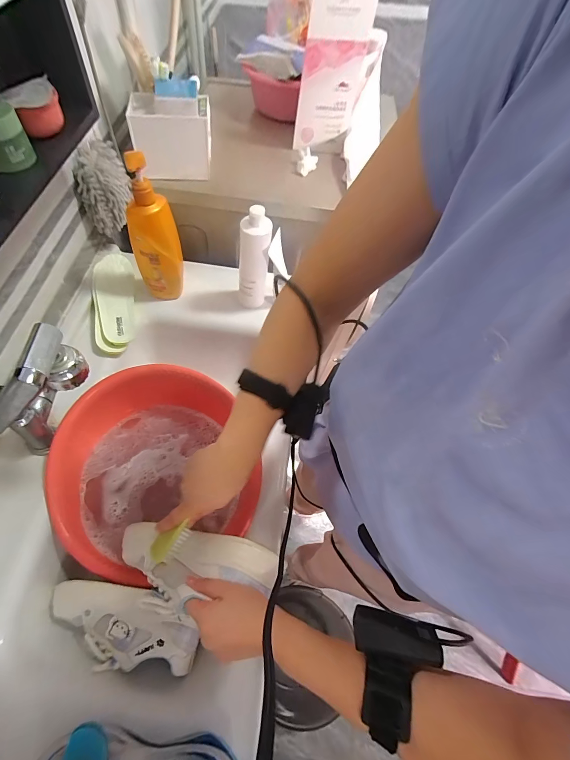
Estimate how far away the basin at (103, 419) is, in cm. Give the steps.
Edges: (143, 365), (143, 588)
Actual size: about 38.1 cm
Size in pixels = 588 - 365 = 223 px
Focal length: about 310 px
Distance = focal length * actual size / size in pixels = 310 * 38.1 / 223 = 53.0 cm
